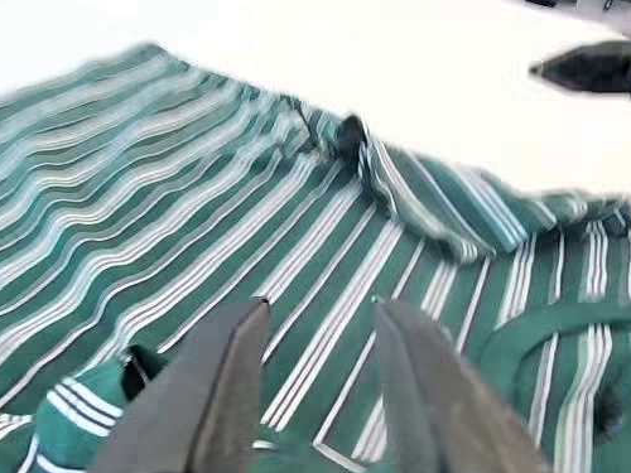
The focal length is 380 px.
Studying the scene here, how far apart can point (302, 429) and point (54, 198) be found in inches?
6.95

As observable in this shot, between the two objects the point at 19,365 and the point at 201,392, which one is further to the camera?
the point at 19,365

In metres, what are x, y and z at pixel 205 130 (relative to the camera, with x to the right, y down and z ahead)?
(-0.077, -0.073, 0.272)

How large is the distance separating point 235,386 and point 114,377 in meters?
0.06

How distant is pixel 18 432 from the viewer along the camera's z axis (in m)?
0.12

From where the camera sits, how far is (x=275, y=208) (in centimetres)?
22.5

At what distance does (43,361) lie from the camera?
0.14 meters

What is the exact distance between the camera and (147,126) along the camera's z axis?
0.875 ft

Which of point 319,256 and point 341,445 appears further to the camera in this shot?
point 319,256

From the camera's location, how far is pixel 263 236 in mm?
208

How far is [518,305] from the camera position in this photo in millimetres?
188

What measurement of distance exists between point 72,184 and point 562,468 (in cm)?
26.6

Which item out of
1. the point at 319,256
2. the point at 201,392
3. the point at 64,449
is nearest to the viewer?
the point at 201,392

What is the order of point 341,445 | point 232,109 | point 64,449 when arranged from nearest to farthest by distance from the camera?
point 64,449, point 341,445, point 232,109

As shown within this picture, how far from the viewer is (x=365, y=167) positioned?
0.24 m

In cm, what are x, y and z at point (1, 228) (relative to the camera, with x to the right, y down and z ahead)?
(-15.6, -0.4, 18.9)

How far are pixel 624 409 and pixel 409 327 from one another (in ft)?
0.45

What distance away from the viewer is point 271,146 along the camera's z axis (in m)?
0.27

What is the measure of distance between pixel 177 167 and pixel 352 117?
115mm

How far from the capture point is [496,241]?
8.44 inches

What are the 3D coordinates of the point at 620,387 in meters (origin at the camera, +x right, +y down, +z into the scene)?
(0.127, 0.063, 0.157)

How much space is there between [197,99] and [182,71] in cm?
4.6

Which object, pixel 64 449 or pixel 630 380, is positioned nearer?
pixel 64 449
